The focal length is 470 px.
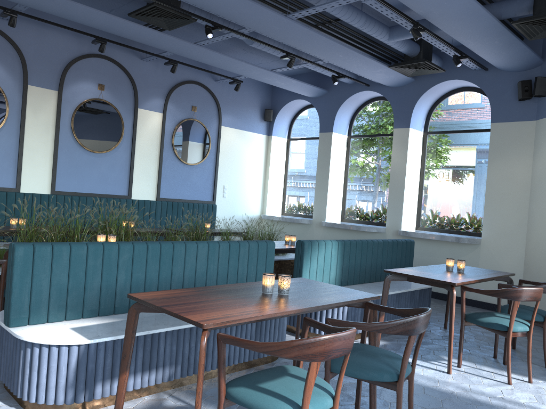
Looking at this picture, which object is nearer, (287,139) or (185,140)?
(185,140)

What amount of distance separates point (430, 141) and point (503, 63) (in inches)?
76.6

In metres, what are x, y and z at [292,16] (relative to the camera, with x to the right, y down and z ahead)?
(0.23, -2.20, 5.54)

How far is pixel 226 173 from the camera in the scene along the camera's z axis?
9349mm

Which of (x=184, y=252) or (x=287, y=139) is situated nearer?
(x=184, y=252)

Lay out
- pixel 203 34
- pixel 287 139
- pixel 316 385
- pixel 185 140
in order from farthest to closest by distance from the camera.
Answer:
pixel 287 139 → pixel 185 140 → pixel 203 34 → pixel 316 385

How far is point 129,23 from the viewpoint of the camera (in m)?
6.08

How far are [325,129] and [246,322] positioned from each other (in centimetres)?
693

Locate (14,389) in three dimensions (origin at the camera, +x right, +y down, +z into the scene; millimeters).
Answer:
(-1500, 1073, 2745)

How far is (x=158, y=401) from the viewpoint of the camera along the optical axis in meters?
2.98

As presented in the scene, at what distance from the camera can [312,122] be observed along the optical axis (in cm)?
989

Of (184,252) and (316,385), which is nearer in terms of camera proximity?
(316,385)

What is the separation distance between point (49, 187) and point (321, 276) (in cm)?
447

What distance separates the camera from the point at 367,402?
3.22 metres

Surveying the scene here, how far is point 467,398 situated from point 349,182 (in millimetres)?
6019

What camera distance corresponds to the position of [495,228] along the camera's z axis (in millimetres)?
6729

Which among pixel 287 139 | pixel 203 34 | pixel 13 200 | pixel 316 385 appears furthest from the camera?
pixel 287 139

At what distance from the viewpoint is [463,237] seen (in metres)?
6.78

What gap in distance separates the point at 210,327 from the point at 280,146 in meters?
8.32

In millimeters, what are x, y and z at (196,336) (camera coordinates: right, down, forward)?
(-529, 913, 3270)

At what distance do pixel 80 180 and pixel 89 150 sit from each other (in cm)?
48

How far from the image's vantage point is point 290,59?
685cm

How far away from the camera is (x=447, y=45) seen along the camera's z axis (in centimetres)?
601
